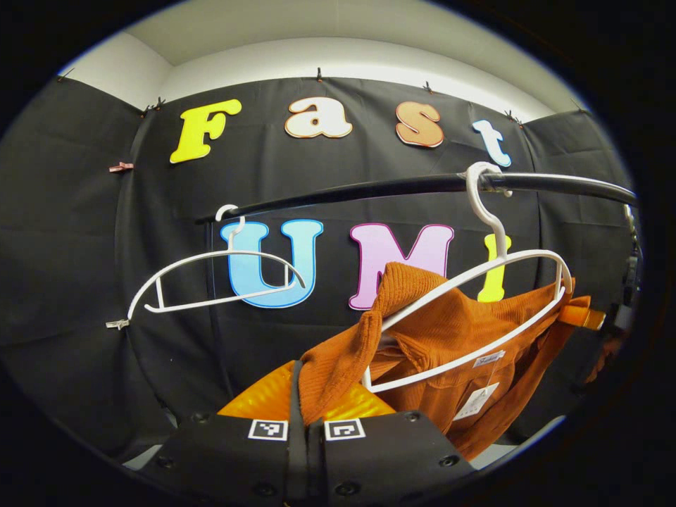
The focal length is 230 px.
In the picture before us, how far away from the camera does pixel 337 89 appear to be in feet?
2.311

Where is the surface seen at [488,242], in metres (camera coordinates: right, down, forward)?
(0.560, -0.048, 0.697)

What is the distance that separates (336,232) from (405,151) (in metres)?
0.428

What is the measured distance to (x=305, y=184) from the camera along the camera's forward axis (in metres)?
0.697

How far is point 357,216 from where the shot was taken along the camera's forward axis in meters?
0.691

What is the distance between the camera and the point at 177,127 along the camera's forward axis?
62.5 cm

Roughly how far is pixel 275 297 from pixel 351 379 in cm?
60.1

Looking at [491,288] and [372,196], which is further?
[491,288]

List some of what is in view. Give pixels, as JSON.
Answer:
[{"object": "white wall", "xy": [347, 60]}]

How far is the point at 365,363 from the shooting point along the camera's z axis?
0.104m

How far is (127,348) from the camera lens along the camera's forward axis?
54.1cm

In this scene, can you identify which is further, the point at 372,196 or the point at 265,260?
the point at 265,260

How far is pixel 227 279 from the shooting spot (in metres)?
0.659

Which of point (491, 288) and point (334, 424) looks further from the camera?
point (491, 288)

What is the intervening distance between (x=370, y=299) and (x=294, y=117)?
2.541 feet

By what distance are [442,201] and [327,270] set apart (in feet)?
1.542

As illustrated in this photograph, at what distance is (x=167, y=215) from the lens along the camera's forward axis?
63.9 cm

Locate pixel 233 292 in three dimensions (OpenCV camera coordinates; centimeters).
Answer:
(-33.5, 14.5, 66.1)
